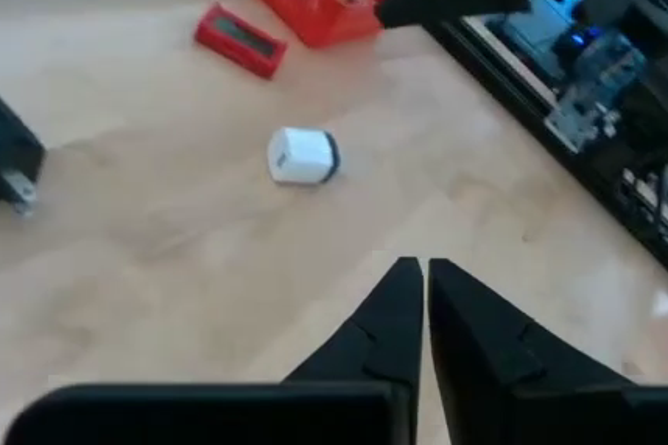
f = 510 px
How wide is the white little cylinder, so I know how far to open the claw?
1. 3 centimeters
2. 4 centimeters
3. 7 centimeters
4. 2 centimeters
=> 2.
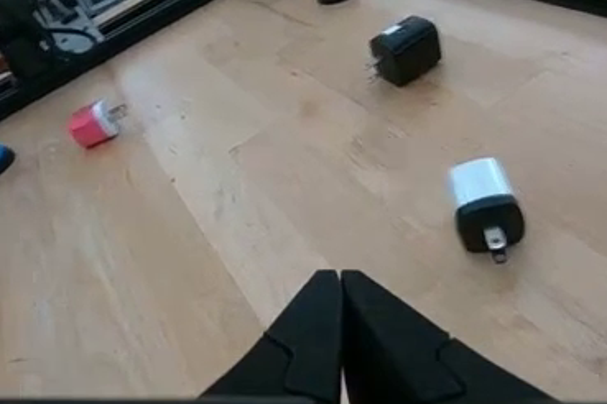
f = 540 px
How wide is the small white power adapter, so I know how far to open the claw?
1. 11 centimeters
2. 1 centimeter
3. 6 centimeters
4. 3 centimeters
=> 4.
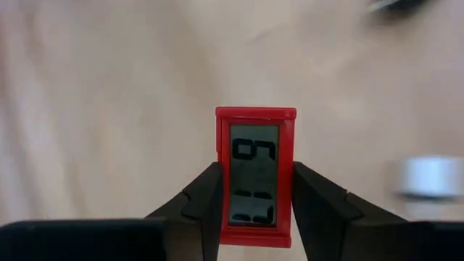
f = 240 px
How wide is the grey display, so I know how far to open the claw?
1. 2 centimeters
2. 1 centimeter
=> 1.
